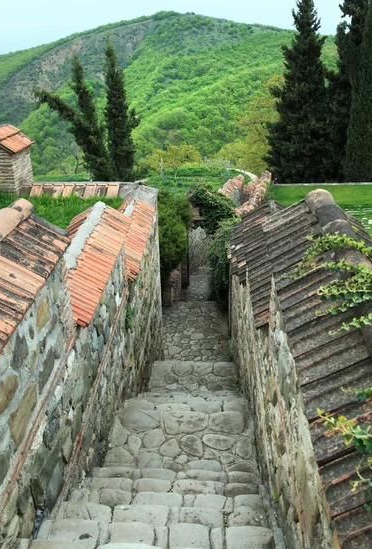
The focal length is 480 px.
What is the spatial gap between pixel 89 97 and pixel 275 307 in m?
19.1

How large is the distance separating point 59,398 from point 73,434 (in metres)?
0.43

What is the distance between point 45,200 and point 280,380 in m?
7.68

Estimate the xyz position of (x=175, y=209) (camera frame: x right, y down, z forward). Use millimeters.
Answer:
(-293, -1822, 13381)

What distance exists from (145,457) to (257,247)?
2.49 m

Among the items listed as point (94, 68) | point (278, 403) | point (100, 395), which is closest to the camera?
point (278, 403)

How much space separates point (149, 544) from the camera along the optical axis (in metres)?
2.84

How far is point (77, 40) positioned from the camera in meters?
70.1

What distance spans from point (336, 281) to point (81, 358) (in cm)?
214

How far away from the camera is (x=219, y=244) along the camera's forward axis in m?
12.1

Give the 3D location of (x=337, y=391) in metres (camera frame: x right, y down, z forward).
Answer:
(0.64, 0.50, 2.02)

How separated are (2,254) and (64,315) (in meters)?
0.77

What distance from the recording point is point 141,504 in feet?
11.2

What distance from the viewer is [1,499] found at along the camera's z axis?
238 centimetres

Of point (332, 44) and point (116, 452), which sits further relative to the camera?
point (332, 44)

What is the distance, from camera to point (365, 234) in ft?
13.6

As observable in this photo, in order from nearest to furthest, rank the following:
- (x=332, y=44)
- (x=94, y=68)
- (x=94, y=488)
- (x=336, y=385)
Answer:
(x=336, y=385)
(x=94, y=488)
(x=332, y=44)
(x=94, y=68)

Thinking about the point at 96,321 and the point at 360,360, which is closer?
the point at 360,360

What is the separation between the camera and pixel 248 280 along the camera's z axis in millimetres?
4926

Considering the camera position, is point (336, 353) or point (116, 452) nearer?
point (336, 353)

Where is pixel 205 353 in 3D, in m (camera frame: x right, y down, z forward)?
(0.44, 1.76, 10.70)

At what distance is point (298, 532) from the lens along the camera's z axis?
2.46 meters

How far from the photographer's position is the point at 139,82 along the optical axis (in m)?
50.6
